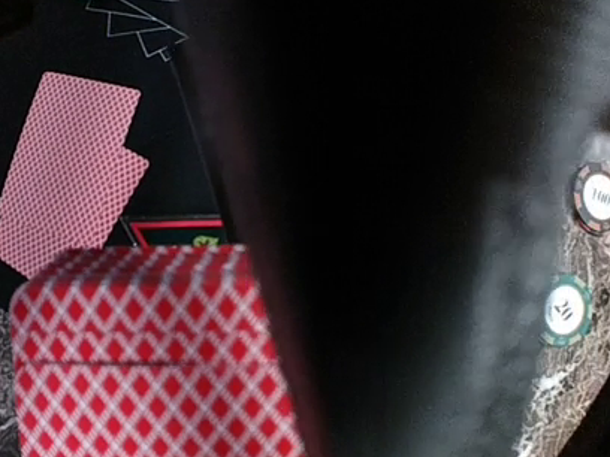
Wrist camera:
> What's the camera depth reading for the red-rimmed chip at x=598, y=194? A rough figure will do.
Roughly 27 cm from the viewpoint.
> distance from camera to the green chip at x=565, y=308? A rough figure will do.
It's about 26 cm away.
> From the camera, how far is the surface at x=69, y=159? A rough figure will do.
It's 26 cm away.
